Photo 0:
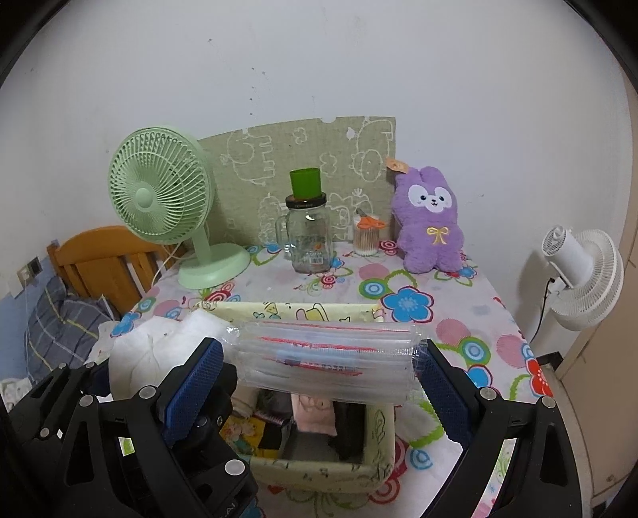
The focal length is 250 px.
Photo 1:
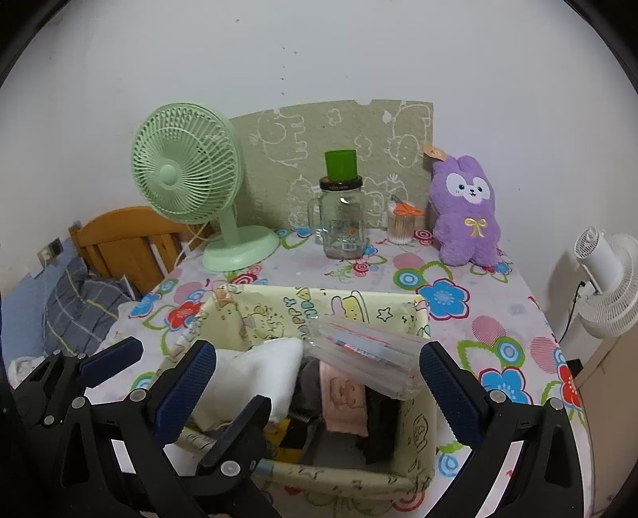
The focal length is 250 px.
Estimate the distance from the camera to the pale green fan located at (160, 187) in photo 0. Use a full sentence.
The camera is 30.2 cm from the pale green fan located at (160, 187) in photo 0.

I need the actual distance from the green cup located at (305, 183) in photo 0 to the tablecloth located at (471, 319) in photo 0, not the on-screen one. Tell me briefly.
Around 33.7 cm, point to point.

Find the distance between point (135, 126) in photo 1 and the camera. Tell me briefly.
That's 47.0 cm.

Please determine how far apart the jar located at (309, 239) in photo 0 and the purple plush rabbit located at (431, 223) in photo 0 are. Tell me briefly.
My estimate is 22.1 cm.

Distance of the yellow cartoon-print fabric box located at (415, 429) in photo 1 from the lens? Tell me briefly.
Approximately 11.8 cm.

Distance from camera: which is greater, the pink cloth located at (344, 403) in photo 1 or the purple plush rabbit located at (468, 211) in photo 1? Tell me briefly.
Probably the purple plush rabbit.

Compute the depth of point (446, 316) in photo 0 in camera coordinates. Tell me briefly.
Point (446, 316) in photo 0 sits about 32.4 cm away.

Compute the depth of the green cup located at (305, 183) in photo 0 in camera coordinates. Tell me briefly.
Approximately 38.4 cm.

